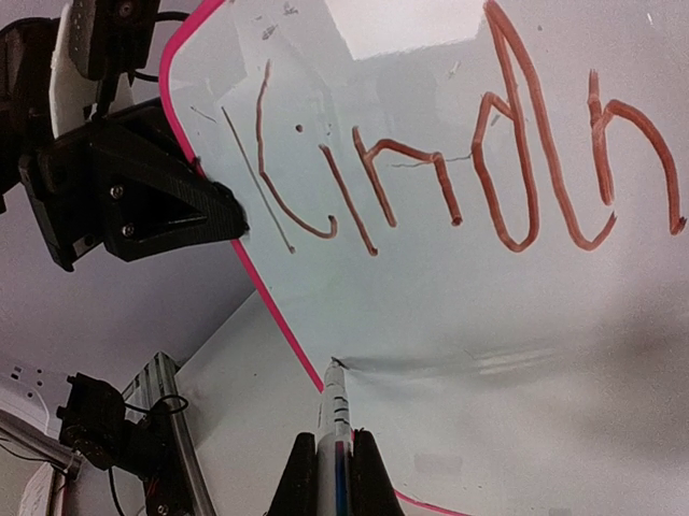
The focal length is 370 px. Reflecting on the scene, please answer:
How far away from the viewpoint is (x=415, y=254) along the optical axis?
0.110 m

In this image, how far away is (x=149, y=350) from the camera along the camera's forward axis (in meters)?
0.542

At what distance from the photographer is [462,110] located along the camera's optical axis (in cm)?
8.0

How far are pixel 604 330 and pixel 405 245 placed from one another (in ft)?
0.214

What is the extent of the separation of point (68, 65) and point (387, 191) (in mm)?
156

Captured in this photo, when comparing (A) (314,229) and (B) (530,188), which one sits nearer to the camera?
(B) (530,188)

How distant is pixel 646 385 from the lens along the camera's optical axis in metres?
0.083

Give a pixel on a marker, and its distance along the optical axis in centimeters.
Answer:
(334, 398), 12.5 centimeters

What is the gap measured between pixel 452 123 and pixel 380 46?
2.6cm

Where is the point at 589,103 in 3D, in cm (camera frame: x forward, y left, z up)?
(6.2, -5.4, 3.3)

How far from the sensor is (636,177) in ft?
0.206

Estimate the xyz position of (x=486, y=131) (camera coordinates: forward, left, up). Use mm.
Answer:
(79, -35, 30)

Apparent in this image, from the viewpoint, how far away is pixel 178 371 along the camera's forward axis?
0.551 metres

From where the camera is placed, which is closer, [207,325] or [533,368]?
[533,368]

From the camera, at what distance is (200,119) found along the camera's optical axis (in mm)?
129

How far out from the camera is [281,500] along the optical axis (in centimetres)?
6.3

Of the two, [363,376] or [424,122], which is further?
[363,376]

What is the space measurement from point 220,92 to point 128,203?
2.97 inches
